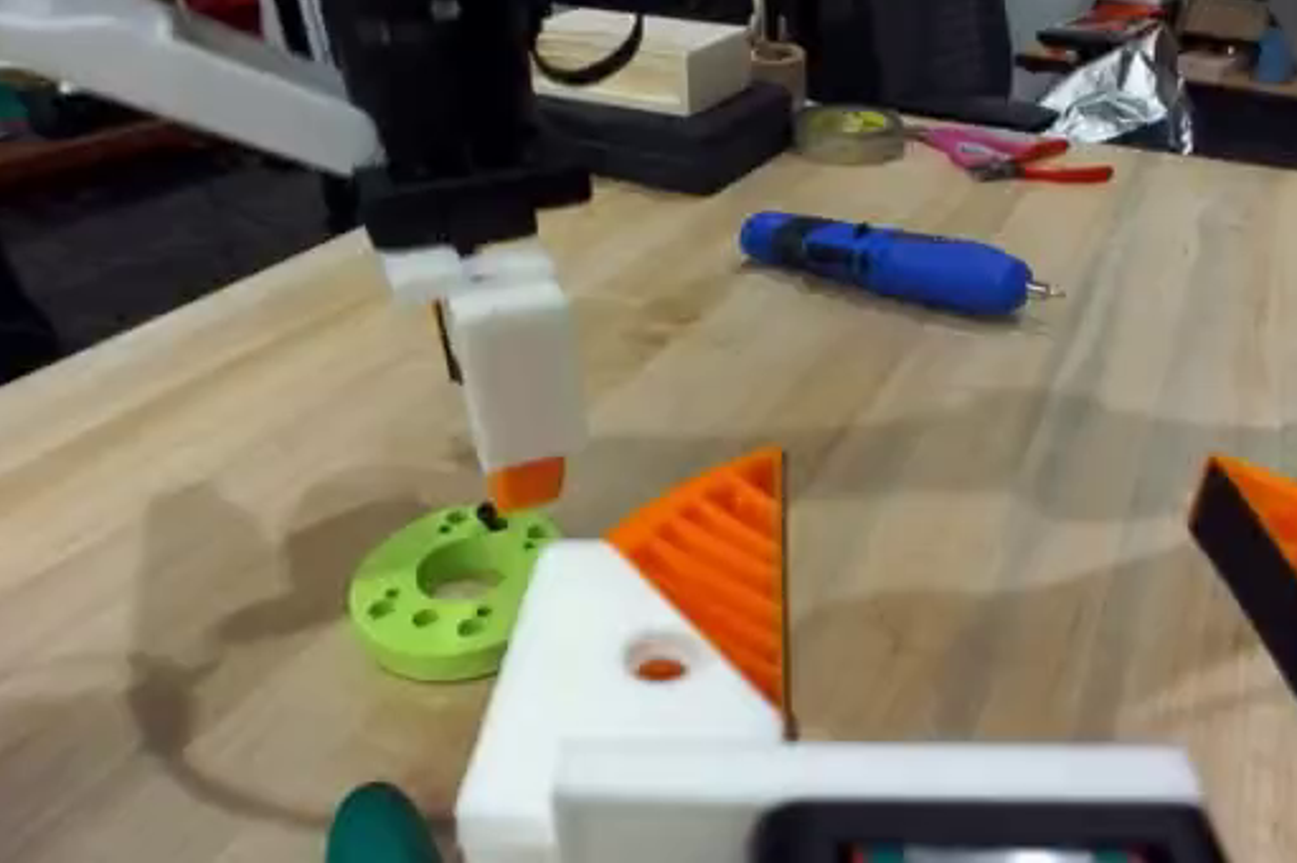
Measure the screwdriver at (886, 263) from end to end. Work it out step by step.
Real size ≈ 22.0 cm
Edges: (743, 240), (1058, 292)
Size in pixels = √((1058 − 743)² + (292 − 240)²) = 319 px
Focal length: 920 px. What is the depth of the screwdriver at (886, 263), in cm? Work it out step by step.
Depth = focal length × real size / size in pixels = 920 × 22.0 / 319 = 63.4 cm
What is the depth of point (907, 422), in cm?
50.6
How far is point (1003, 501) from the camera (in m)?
0.450
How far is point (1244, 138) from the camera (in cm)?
177.5
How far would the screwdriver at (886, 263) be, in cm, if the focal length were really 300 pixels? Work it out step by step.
Depth = focal length × real size / size in pixels = 300 × 22.0 / 319 = 20.7 cm
